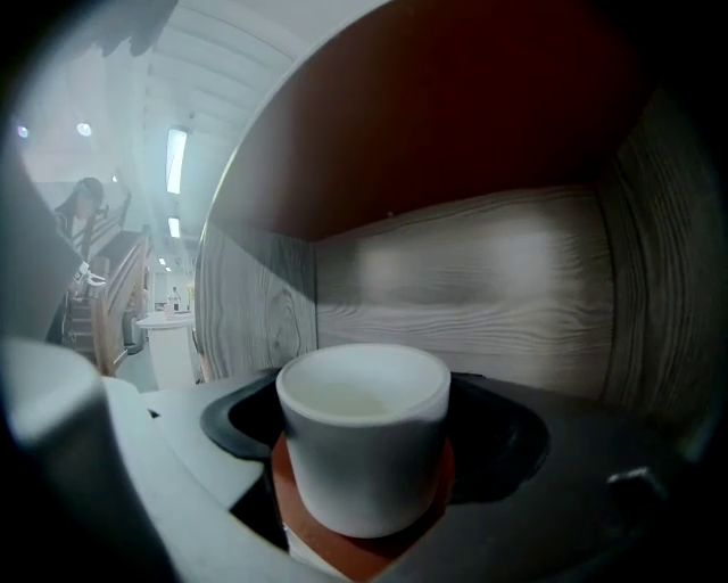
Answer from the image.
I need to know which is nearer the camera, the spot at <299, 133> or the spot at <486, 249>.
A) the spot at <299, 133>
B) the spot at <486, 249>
A
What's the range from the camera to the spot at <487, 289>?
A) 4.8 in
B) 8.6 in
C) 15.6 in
A
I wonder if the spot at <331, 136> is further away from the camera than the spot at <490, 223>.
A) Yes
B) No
B
